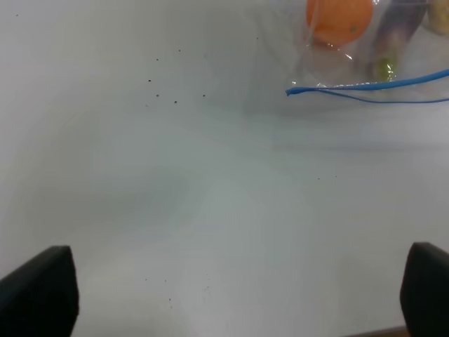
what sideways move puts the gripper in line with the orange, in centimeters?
Right 9.5 cm.

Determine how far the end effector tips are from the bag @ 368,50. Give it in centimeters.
33.2 cm.

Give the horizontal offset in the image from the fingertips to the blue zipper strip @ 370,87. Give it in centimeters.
Right 12.4 cm.

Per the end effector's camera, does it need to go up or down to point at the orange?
Up.

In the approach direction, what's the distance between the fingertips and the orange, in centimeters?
29.9 cm.

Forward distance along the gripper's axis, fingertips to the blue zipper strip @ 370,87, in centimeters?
27.5 cm.

